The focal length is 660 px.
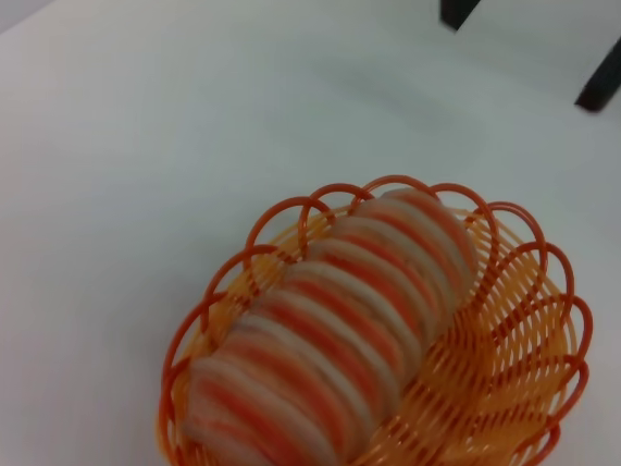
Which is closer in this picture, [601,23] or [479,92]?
[479,92]

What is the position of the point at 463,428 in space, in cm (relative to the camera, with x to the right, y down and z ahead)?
(5.9, 7.5, 25.5)

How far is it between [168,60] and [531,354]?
266 millimetres

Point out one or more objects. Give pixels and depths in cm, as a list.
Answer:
- basket (518, 408): 25.2 cm

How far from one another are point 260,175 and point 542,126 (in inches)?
7.24

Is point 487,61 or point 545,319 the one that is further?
point 487,61

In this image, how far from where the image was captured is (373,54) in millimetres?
438

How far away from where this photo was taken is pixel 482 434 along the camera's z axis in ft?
0.820

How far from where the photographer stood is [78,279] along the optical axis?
28.7cm

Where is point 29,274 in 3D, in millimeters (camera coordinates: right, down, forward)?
(-121, 18, 285)

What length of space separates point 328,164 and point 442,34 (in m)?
0.166

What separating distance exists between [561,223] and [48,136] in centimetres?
27.3

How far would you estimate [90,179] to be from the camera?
1.073ft

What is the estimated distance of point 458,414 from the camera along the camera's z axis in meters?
0.260

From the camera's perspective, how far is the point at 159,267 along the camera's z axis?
298 millimetres

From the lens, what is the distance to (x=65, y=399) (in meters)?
0.251

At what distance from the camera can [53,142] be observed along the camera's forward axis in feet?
1.114

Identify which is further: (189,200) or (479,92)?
(479,92)
